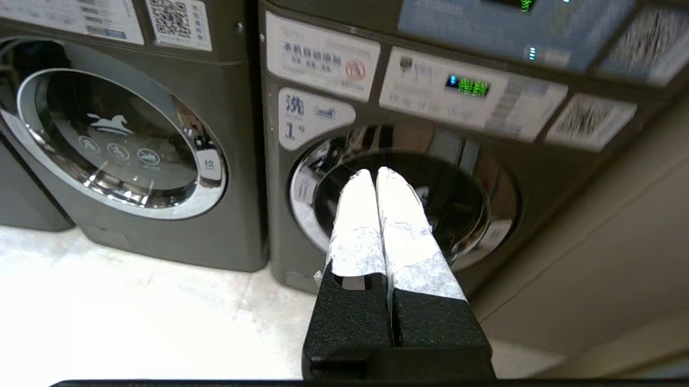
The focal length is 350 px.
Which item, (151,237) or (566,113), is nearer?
(566,113)

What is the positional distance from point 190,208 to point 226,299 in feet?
1.318

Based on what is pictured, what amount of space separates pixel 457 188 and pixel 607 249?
39.8 centimetres

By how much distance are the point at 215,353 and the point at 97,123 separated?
0.749 meters

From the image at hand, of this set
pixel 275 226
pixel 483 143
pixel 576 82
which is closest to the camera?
pixel 576 82

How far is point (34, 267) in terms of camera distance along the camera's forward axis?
1192 mm

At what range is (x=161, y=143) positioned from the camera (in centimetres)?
82.1

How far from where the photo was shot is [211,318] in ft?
3.851

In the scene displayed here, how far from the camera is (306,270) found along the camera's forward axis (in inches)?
44.98

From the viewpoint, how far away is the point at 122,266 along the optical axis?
1.244m

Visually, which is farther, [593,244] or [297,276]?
[297,276]

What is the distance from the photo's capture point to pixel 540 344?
126.0cm

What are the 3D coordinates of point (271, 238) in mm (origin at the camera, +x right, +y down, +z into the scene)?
(-233, 138, 1093)

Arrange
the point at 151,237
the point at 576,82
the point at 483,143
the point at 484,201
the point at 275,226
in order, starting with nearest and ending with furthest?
1. the point at 576,82
2. the point at 483,143
3. the point at 484,201
4. the point at 275,226
5. the point at 151,237

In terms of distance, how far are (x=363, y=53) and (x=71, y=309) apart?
48.51 inches

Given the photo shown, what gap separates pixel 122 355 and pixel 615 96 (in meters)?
1.377

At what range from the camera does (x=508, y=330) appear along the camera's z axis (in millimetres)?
1227

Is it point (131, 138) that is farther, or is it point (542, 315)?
point (542, 315)

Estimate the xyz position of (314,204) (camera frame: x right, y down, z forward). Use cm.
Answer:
(-7.8, 2.6, 86.3)

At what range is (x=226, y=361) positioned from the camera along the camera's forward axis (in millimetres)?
1094

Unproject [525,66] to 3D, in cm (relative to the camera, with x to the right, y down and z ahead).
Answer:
(26.5, -18.8, 51.8)

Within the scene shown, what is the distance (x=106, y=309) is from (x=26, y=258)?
36.6cm

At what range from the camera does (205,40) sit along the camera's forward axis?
0.609 meters
